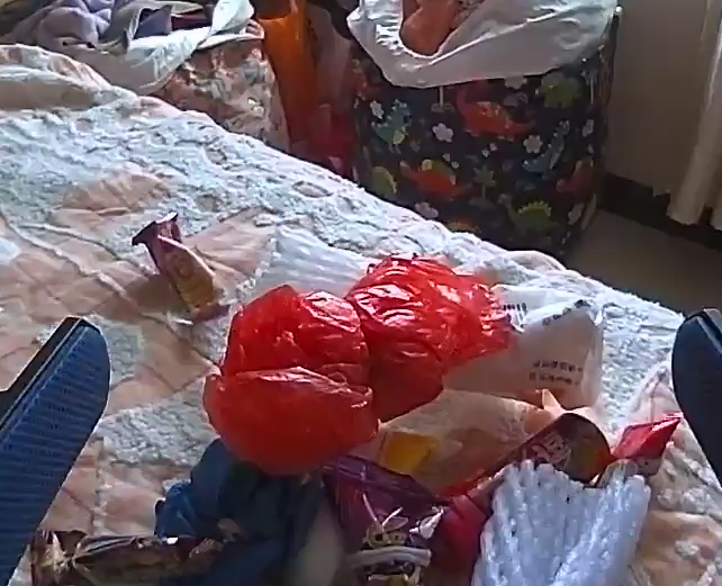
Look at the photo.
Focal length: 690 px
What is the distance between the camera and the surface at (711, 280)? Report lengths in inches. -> 53.2in
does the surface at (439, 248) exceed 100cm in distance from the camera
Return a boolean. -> False
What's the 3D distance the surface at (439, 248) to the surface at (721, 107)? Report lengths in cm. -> 101.4cm
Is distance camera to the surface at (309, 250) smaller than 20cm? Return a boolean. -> False
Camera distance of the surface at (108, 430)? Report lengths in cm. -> 29.1cm
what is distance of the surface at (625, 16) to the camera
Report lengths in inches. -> 52.1in
